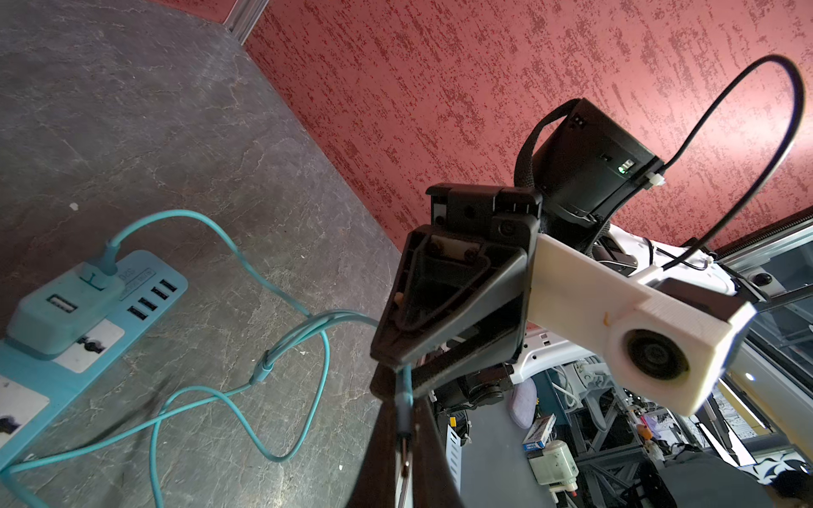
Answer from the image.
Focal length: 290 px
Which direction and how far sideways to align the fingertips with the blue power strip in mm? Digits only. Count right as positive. -211
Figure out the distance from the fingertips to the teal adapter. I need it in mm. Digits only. 202
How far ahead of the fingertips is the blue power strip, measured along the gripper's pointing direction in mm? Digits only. 65
